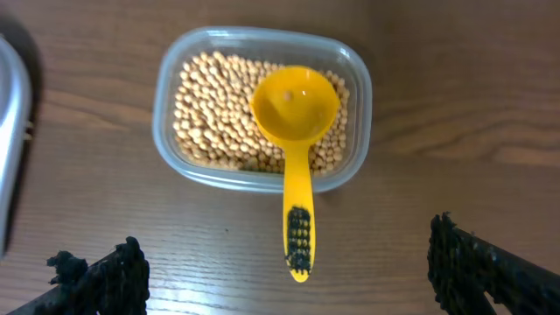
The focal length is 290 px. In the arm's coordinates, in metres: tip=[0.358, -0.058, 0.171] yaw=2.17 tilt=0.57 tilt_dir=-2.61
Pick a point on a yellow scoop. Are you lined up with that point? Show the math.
Yellow scoop: pixel (296, 103)
Going straight down, the gripper lands at: (269, 218)
Gap right in the image ≈ 0.021 m
Gap up in the image ≈ 0.097 m
Image right, in the arm's axes = (cos(yaw), sin(yaw)) = (cos(2.17), sin(2.17)) = (-0.564, 0.826)
Image up, in the arm's axes = (-sin(yaw), cos(yaw)) = (-0.826, -0.564)
Move = gap right * image right + gap up * image up = 0.021 * (-0.564, 0.826) + 0.097 * (-0.826, -0.564) = (-0.092, -0.037) m
Target = tip + move = (0.358, -0.058) + (-0.092, -0.037) = (0.266, -0.095) m
Distance to move = sqrt((-0.092)^2 + (-0.037)^2) = 0.099 m
Lined up (within 0.02 m)? 0.099 >= 0.02, so no
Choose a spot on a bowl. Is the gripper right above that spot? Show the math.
Bowl: pixel (259, 44)
Going straight down, the gripper lands at: (269, 218)
Gap right in the image ≈ -0.011 m
Gap up in the image ≈ 0.140 m
Image right, in the arm's axes = (cos(yaw), sin(yaw)) = (cos(2.17), sin(2.17)) = (-0.564, 0.826)
Image up, in the arm's axes = (-sin(yaw), cos(yaw)) = (-0.826, -0.564)
Move = gap right * image right + gap up * image up = -0.011 * (-0.564, 0.826) + 0.140 * (-0.826, -0.564) = (-0.109, -0.088) m
Target = tip + move = (0.358, -0.058) + (-0.109, -0.088) = (0.249, -0.146) m
Distance to move = sqrt((-0.109)^2 + (-0.088)^2) = 0.140 m
Lined up (within 0.02 m)? 0.140 >= 0.02, so no
